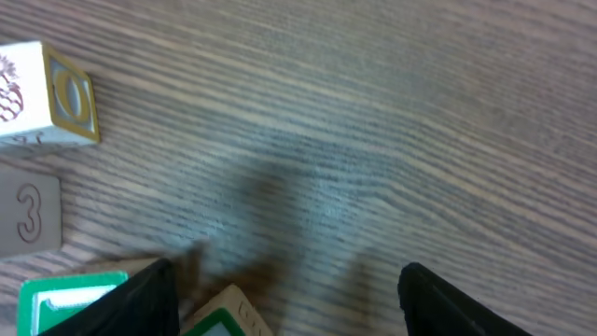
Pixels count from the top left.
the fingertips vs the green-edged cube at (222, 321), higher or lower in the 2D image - higher
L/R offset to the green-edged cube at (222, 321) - 2 centimeters to the left
